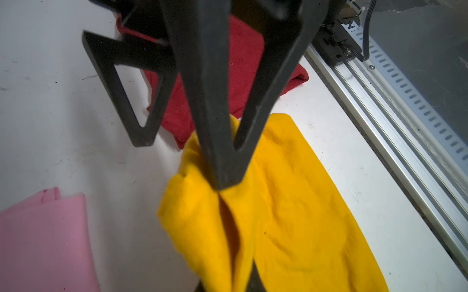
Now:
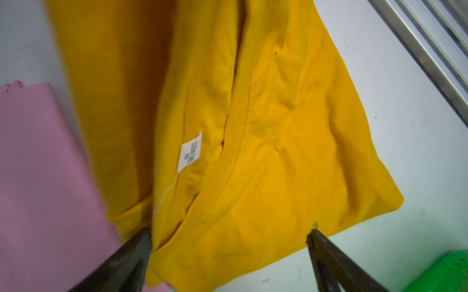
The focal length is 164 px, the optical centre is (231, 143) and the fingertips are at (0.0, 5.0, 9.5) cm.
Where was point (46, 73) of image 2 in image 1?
[84, 181]
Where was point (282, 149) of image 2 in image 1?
out of view
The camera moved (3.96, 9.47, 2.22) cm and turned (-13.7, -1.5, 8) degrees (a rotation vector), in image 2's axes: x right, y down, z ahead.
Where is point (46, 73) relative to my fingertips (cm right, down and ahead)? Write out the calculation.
Match in image 1: (84, 181)
Lens distortion: small
With the camera's turn undone = (84, 181) rotated by (13.7, 1.5, -8) degrees = (101, 159)
Disparity in y = 159 − 73 = 86 px
Pixels from centre = 159 − 143 = 16 px
Depth = (focal length × move down − pixels from centre × move ahead) ÷ disparity = (164 × 9.47 − 16 × 2.22) ÷ 86 = (1553.08 − 35.52) ÷ 86 = 1517.56 ÷ 86 = 17.6 cm
Right of the camera ≈ -20.0 cm
Down from the camera ≈ -7.0 cm
From the fingertips = (right, down, depth) − fingertips = (-20.0, -7.0, 17.6) − (0.0, 5.0, 9.5) = (-20.0, -12.0, 8.1) cm
Is that point where the fingertips would close? no
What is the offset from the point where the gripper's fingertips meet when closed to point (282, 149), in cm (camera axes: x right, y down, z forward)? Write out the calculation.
Match in image 1: out of view, so can't triangulate
Depth ≈ 16.6 cm
Right of the camera = (x − centre x) × depth ÷ focal length = (282 − 231) × 16.6 ÷ 164 = 5.2 cm
Down from the camera = (y − centre y) × depth ÷ focal length = (149 − 143) × 16.6 ÷ 164 = 0.6 cm
From the fingertips = (right, down, depth) − fingertips = (5.2, 0.6, 16.6) − (0.0, 5.0, 9.5) = (5.2, -4.4, 7.1) cm
Is that point where the fingertips would close? no
